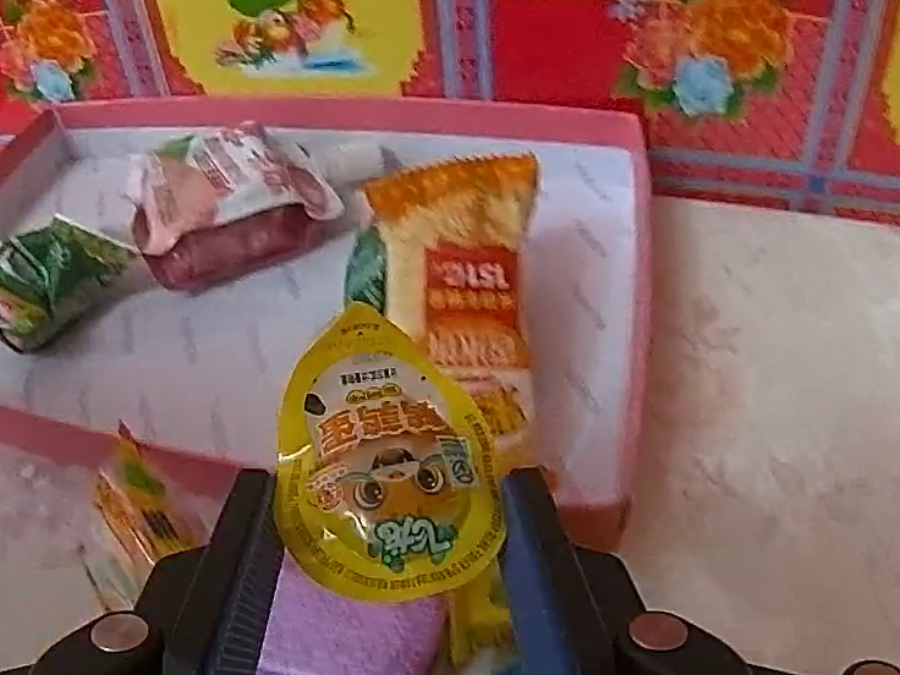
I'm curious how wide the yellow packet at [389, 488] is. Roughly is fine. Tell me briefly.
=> The width across the yellow packet at [389, 488] works out to 0.04 metres.
